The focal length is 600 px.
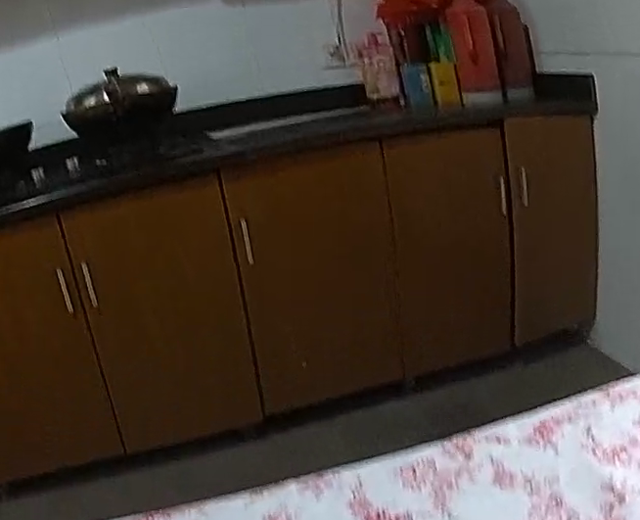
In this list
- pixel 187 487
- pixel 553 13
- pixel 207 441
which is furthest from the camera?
pixel 553 13

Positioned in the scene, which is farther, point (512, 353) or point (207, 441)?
point (512, 353)

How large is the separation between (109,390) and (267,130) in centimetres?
81.9

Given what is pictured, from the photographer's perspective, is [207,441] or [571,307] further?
[571,307]

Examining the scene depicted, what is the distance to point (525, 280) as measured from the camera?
172.3cm

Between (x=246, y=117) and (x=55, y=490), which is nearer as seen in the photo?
(x=55, y=490)

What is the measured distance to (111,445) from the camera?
1.420 meters

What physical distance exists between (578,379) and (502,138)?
734 mm

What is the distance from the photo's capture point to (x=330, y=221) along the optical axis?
147.9cm

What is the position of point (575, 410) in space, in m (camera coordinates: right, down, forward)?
(0.232, 0.115, 0.487)

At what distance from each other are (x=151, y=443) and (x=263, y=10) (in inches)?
54.64

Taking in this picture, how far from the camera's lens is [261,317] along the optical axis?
1479mm

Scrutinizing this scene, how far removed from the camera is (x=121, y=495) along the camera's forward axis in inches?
53.42

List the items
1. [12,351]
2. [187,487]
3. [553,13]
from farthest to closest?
[553,13] → [187,487] → [12,351]

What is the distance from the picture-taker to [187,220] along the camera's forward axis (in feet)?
4.458

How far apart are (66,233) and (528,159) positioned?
124.1 cm

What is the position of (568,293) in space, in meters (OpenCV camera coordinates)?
(0.795, 0.063, 1.802)

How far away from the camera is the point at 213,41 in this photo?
5.994 ft

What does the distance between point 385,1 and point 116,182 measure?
46.40 inches

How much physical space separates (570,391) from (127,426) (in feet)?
4.163

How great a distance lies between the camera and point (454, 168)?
5.123ft

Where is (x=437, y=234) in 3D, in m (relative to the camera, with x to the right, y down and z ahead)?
(0.316, -0.076, 1.589)

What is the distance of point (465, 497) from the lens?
39.2cm
